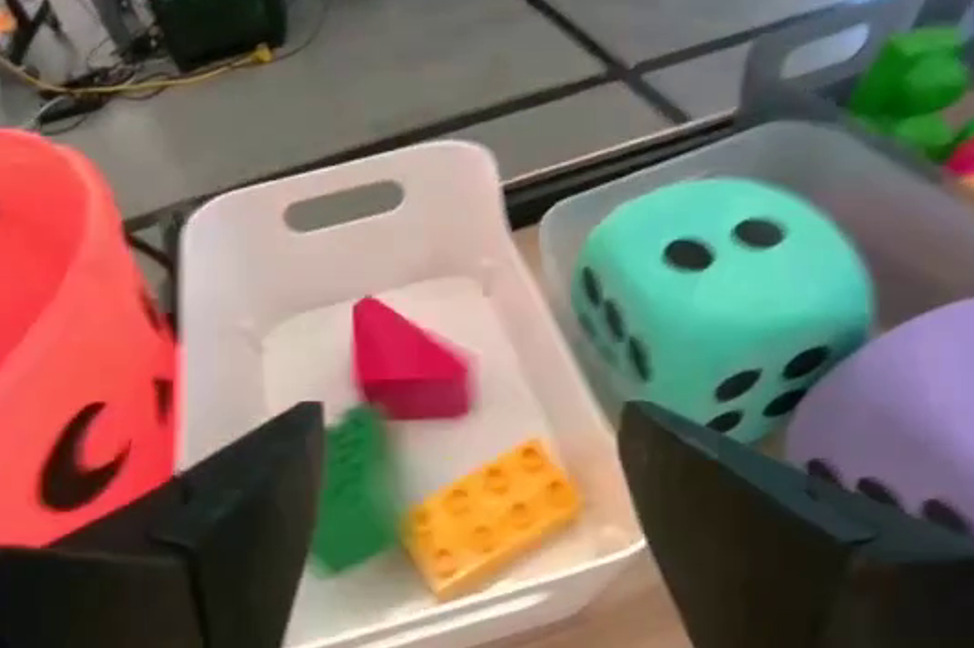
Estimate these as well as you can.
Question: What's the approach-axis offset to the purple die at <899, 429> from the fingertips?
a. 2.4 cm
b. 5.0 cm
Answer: b

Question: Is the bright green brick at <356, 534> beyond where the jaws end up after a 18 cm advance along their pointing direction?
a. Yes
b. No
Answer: b

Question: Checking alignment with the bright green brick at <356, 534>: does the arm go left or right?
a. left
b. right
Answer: a

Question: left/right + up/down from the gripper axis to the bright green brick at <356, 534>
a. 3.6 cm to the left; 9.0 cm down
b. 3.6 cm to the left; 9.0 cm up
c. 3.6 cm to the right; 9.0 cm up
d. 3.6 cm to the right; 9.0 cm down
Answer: a

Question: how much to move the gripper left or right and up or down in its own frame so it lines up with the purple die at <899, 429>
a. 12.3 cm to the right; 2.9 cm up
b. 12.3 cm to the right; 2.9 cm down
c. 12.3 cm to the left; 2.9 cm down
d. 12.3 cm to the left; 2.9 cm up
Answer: b

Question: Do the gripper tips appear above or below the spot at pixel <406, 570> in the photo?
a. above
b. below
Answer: a

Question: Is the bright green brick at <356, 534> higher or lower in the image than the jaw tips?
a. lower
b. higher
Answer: a

